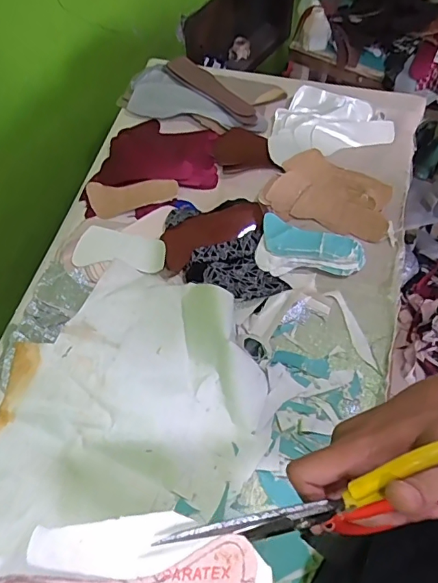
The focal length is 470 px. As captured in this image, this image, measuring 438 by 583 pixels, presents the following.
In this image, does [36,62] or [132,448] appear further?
[36,62]

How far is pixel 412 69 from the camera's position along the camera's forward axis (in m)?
1.169

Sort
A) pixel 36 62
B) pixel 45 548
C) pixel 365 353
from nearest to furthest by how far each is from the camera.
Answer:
pixel 45 548
pixel 365 353
pixel 36 62

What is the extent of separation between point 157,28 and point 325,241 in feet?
3.765

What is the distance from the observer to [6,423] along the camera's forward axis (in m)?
0.680

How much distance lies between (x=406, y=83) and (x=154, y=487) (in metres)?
1.119

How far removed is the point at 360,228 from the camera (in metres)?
0.845

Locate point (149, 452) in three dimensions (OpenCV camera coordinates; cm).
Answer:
(-9.6, 22.3, 64.7)

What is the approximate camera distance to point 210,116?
95.4 cm

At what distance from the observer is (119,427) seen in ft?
2.171

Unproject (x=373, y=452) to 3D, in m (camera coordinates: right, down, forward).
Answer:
(0.094, 0.098, 0.286)

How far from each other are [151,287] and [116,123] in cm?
41.6

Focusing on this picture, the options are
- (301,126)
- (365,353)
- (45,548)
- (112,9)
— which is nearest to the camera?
(45,548)

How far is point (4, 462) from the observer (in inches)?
25.88

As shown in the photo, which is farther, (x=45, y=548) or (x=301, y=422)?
(x=301, y=422)

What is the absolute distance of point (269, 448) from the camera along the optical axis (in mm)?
653

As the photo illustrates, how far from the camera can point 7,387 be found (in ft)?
2.286

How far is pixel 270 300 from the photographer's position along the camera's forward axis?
0.771m

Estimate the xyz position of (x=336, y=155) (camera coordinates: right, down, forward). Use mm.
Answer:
(234, -270, 933)

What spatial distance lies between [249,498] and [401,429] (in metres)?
0.398

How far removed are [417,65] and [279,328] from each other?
83.8cm

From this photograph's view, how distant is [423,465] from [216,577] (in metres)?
0.128

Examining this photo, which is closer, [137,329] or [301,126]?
[137,329]
